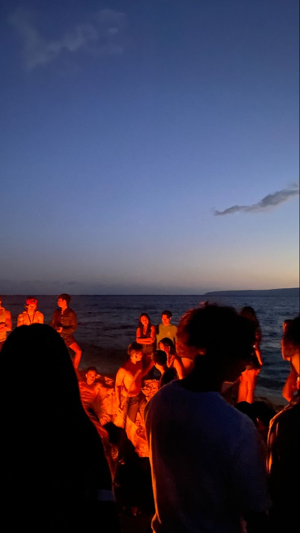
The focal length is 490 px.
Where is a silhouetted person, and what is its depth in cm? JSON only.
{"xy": [130, 474], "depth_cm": 484.8}
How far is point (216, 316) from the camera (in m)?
3.263
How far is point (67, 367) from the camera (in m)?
2.954
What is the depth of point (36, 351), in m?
2.941
